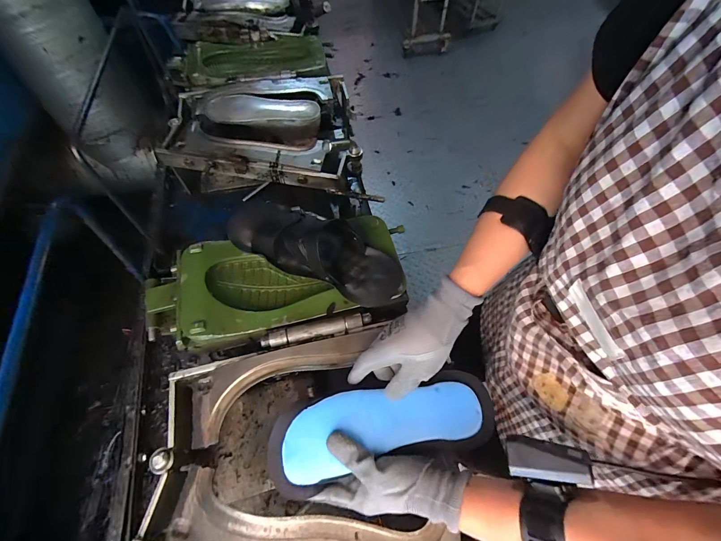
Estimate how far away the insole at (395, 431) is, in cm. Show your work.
Opposite edges: (267, 463), (489, 394)
Real span ≈ 28.8 cm
Span in pixels = √((489 - 267)² + (463 - 394)²) = 232 px
Focal length ≈ 320 px
Depth = focal length · real span / span in pixels = 320 · 28.8 / 232 = 39.7 cm
